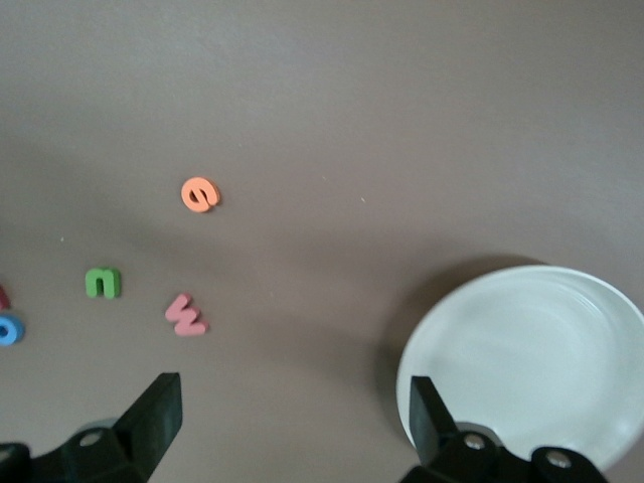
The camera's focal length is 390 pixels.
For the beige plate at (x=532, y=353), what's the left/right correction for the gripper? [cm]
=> Right by 18.3 cm
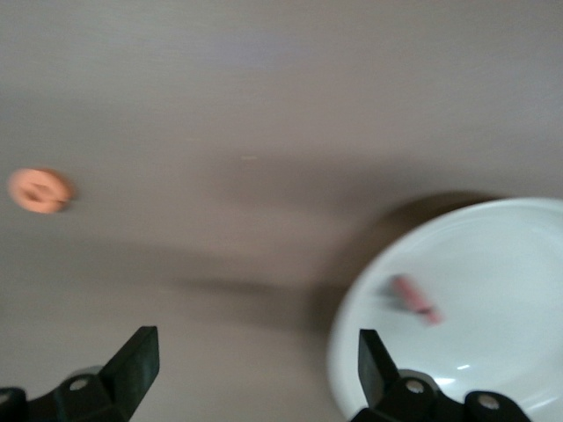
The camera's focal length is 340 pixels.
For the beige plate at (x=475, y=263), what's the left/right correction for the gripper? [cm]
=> Right by 13.7 cm
